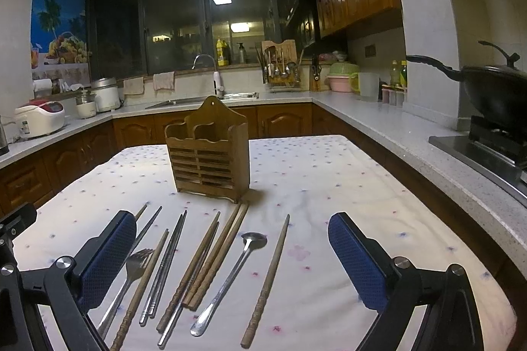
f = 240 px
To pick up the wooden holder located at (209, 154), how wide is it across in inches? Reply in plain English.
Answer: Edge to edge, the wooden holder located at (209, 154) spans 6.1 inches.
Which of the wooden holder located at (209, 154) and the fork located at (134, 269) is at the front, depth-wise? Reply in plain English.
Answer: Comparing how far the wooden holder located at (209, 154) and the fork located at (134, 269) are from the camera, the nearer is the fork.
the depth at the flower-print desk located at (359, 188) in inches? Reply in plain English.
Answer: The distance between the lens and the flower-print desk located at (359, 188) is 15.4 inches.
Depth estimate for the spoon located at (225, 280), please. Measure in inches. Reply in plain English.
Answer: Along the camera's viewing axis, the spoon located at (225, 280) is 9.4 inches out.
